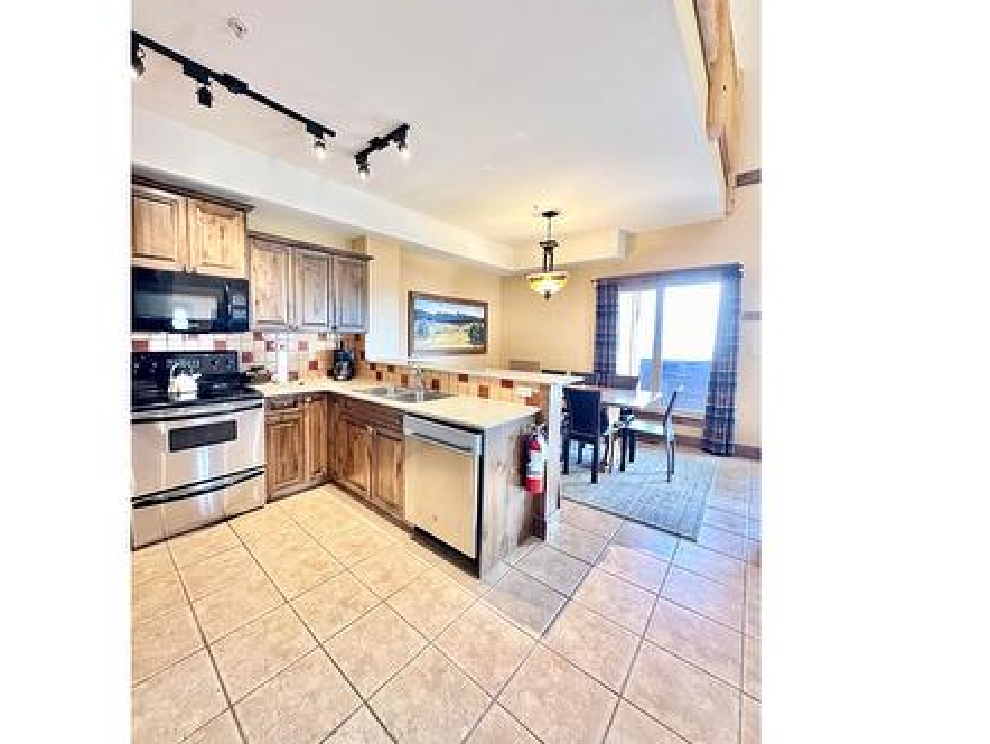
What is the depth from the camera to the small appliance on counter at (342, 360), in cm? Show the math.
Edge pixels: (344, 340), (335, 380)
Real size parallel to the image plane ~ 39.4 cm
Size in the image = sqrt((344 - 335)**2 + (380 - 340)**2) = 41 px
Focal length ~ 370 px
Distance = focal length * real size / size in the image = 370 * 39.4 / 41 = 355.6 cm
